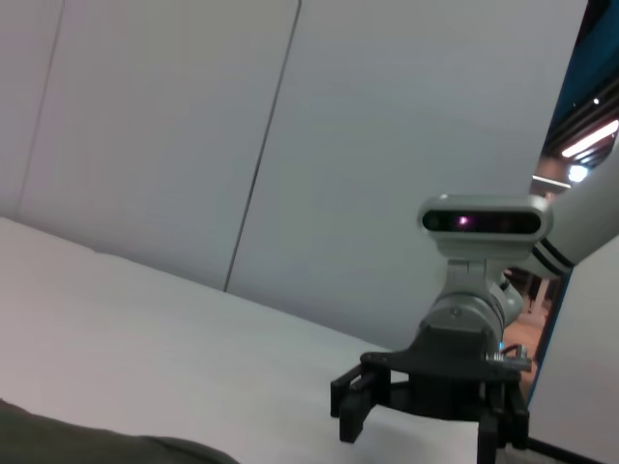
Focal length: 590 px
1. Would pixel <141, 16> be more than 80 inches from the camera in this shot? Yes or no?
no
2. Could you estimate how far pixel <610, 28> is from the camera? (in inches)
126.6
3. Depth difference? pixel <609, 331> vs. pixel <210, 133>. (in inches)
59.1
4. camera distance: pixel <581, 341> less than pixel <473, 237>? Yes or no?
no
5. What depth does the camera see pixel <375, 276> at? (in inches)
33.7
